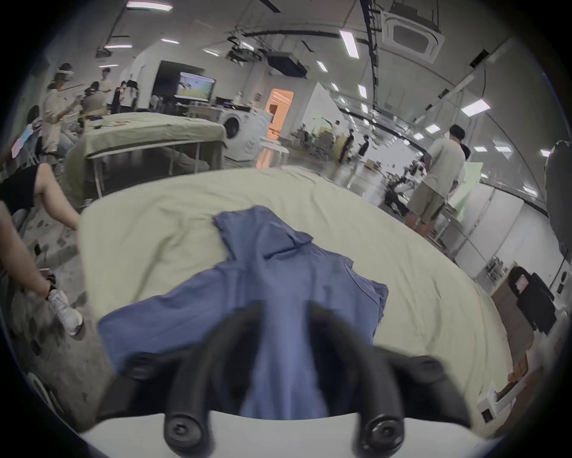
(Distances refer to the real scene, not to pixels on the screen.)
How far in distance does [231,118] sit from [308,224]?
7.774ft

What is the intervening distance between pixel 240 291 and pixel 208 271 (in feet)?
0.18

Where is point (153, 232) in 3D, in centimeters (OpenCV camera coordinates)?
(-22.8, 0.4, 23.4)

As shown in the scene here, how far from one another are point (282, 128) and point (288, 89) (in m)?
1.72

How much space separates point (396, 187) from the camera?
3425mm

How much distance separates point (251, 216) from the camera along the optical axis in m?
0.34

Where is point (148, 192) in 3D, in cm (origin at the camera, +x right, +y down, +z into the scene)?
(-32.7, -9.0, 31.1)

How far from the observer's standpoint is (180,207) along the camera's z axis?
1.040ft

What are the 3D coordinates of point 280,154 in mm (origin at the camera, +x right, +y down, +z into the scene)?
(-57, -763, 1604)

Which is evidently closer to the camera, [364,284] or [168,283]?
[168,283]

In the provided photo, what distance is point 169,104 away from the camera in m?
3.23

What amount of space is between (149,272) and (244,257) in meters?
0.15

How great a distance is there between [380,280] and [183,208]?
1.550ft

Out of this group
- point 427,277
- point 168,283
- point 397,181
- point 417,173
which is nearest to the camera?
point 168,283

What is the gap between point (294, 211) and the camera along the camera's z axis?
1.622 ft

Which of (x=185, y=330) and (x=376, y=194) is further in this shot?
(x=376, y=194)

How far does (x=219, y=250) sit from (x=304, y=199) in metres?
0.41

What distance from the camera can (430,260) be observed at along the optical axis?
1.940 ft

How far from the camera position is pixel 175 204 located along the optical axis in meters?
0.32

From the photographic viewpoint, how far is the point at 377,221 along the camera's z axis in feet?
2.32

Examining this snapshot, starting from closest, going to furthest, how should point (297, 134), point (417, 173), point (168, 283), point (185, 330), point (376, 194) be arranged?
point (185, 330) → point (168, 283) → point (417, 173) → point (376, 194) → point (297, 134)

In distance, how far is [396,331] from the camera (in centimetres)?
23.5
